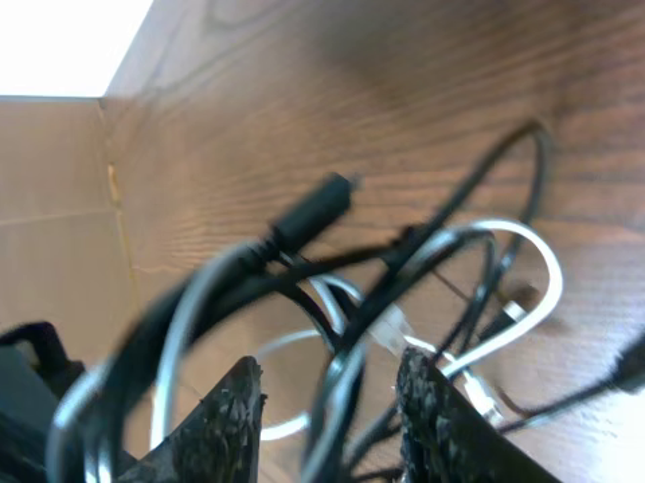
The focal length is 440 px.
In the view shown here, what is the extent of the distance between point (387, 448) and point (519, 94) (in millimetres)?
258

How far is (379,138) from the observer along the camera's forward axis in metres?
0.279

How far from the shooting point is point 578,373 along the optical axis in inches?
8.05

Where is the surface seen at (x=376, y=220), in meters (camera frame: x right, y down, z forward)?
(0.036, -0.014, 0.294)

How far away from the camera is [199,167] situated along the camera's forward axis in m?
0.513

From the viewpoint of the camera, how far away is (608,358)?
193 millimetres

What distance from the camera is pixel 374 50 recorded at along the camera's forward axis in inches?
10.68

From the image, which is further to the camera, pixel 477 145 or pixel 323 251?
pixel 323 251

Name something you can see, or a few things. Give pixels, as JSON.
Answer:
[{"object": "white cable", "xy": [555, 279]}]

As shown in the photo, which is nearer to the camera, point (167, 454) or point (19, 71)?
point (167, 454)

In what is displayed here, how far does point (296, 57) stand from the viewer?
0.334 meters

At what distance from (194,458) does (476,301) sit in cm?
20.8

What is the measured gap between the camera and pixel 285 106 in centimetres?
35.6

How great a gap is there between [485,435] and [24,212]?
889mm

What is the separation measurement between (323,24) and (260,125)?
0.115 meters

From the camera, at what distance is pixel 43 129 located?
0.783 metres

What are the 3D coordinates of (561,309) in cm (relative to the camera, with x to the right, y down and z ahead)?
(11.3, 3.2, 20.6)

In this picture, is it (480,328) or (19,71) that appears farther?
(19,71)
